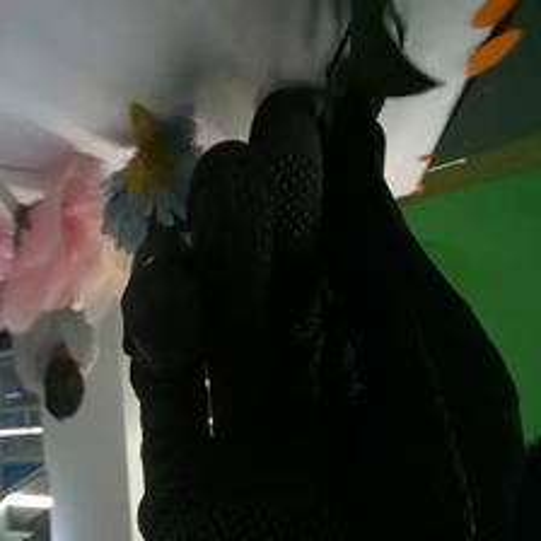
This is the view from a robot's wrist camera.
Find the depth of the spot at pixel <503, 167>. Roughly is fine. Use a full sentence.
In this image, the depth of the spot at pixel <503, 167> is roughly 26 cm.
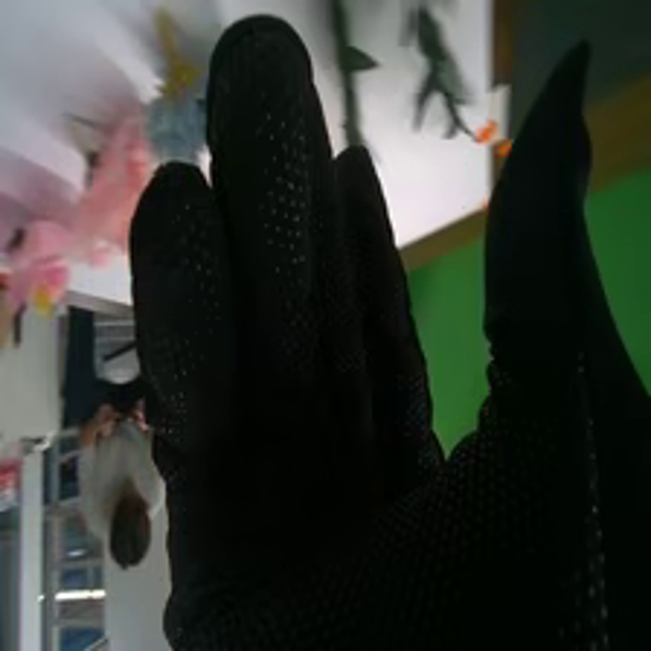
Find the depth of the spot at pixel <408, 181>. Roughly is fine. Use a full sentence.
In this image, the depth of the spot at pixel <408, 181> is roughly 23 cm.
